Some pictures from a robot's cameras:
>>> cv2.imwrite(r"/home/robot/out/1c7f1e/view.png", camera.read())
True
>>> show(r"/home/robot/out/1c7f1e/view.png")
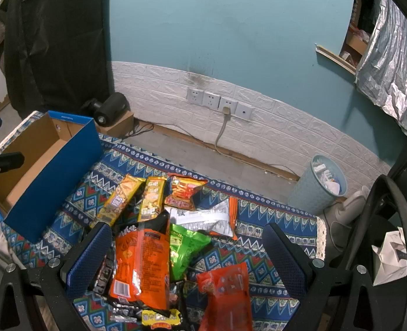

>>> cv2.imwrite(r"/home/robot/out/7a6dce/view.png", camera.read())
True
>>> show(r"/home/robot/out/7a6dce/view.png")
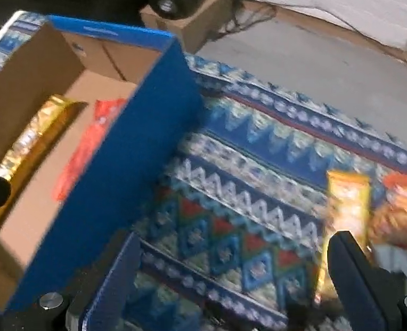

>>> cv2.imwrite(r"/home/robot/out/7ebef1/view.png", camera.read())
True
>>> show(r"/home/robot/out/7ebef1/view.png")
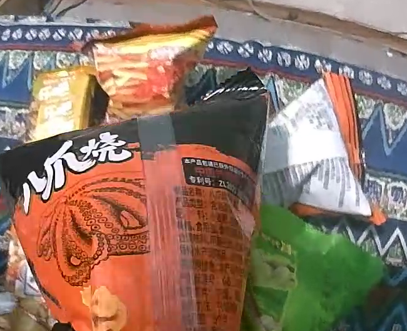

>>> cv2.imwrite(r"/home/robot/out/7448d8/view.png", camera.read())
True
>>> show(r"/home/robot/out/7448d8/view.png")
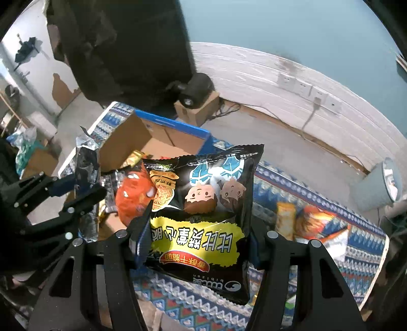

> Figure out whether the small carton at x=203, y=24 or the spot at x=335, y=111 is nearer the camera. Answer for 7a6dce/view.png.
spot at x=335, y=111
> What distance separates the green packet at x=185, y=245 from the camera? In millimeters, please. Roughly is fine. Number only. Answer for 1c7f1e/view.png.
270
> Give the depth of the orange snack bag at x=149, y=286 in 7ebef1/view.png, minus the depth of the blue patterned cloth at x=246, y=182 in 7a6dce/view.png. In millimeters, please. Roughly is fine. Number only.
-231
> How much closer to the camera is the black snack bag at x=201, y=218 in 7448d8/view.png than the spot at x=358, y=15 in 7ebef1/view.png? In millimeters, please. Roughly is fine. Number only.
663
